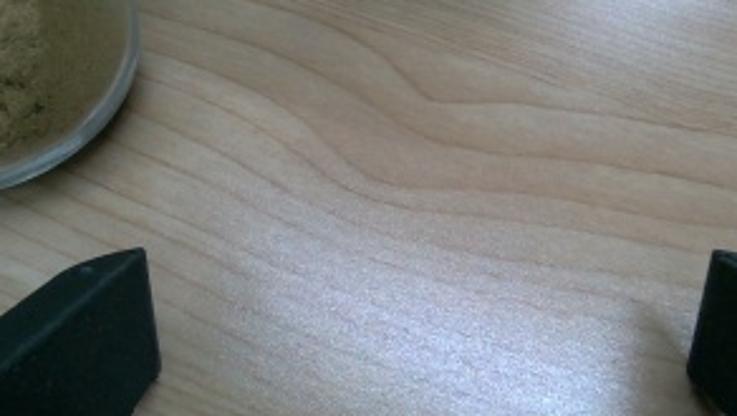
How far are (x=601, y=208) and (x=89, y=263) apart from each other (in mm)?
131

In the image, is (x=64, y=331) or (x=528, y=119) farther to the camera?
(x=528, y=119)

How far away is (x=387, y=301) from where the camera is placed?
5.58 inches

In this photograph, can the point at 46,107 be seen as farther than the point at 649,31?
No

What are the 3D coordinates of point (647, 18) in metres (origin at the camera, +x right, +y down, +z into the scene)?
(0.098, -0.066, 0.194)

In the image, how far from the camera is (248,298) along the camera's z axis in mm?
142

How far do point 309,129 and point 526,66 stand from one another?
7.5 centimetres

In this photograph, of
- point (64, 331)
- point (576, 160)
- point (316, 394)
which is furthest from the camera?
point (576, 160)

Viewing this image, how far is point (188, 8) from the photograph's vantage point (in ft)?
0.639

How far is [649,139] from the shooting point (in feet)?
0.552

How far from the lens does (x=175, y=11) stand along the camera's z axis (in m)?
0.194

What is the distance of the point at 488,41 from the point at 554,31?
0.94 inches

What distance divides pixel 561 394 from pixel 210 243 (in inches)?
3.88

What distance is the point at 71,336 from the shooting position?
0.073m

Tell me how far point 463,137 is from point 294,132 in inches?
2.02

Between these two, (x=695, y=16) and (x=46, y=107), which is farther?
(x=695, y=16)

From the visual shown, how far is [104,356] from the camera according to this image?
0.081 metres

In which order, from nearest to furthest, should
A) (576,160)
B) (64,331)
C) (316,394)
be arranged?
(64,331)
(316,394)
(576,160)

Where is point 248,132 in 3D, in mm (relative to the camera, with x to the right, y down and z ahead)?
(-36, -23, 168)

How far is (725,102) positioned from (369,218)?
122mm

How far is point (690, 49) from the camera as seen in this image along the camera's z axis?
0.187 metres

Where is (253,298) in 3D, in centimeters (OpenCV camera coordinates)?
(-3.0, 2.4, 14.2)

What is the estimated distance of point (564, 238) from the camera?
15.1 cm
